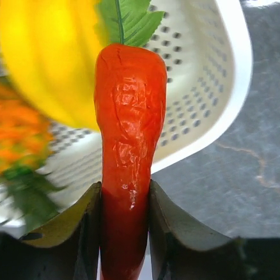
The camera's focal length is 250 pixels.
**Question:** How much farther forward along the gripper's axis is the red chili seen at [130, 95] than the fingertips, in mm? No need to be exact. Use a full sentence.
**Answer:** The axial distance from the jaws to the red chili seen at [130, 95] is 16 millimeters.

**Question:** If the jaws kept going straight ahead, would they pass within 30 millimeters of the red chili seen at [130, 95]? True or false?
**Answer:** false

